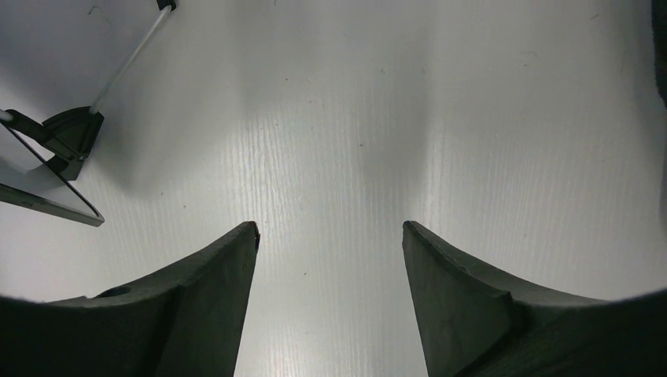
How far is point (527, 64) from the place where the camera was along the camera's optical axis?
0.205m

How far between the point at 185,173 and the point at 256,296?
0.370 ft

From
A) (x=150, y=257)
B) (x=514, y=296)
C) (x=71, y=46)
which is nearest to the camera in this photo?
(x=514, y=296)

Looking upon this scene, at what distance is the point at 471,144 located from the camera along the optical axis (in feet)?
0.728

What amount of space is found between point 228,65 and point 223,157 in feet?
0.211

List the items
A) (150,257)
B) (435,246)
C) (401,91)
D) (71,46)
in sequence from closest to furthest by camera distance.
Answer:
(435,246)
(401,91)
(71,46)
(150,257)

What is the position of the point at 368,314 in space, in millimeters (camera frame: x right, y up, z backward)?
(29, -98, -266)

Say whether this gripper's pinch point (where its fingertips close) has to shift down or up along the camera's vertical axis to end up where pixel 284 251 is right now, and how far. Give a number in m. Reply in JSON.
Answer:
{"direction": "down", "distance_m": 0.031}

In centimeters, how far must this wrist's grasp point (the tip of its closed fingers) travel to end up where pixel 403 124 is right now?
10.8

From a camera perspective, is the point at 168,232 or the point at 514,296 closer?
the point at 514,296

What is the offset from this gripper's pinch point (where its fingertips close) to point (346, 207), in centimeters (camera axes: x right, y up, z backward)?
(1.2, 0.4, -9.6)

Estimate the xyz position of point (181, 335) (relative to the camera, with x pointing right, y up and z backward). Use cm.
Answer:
(-3.4, -3.3, -7.6)

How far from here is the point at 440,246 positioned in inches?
4.33

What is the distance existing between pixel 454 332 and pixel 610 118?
7.88 inches

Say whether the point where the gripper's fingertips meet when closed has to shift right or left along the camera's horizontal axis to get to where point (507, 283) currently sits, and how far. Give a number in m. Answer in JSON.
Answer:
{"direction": "right", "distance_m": 0.044}

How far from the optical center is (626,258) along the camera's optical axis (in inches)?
8.93

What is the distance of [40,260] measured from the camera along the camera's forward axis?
0.299 metres

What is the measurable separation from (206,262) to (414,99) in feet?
0.564

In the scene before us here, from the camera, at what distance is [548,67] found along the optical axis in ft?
0.670

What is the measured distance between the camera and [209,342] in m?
0.092

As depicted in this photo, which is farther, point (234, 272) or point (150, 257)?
point (150, 257)

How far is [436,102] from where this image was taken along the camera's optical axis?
0.218 m

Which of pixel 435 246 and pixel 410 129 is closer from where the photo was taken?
pixel 435 246

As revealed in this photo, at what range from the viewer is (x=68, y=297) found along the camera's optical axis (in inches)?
12.06

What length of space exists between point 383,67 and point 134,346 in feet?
0.664

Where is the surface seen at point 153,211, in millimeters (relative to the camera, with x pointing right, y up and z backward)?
(-142, -17, -269)

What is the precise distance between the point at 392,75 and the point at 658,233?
0.662 feet
